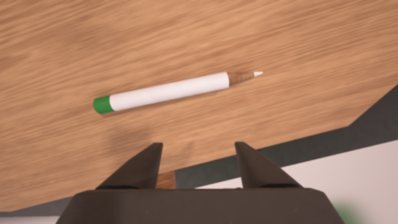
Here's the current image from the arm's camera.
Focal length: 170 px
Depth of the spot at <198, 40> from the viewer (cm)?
11.3 cm.
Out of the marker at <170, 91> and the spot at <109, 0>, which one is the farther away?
It's the marker at <170, 91>.
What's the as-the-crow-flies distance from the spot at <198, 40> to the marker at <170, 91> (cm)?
I get 4.4 cm.
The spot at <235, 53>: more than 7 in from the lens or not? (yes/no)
No.
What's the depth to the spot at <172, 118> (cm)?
18.8 cm.
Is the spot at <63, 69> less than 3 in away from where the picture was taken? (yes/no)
No.
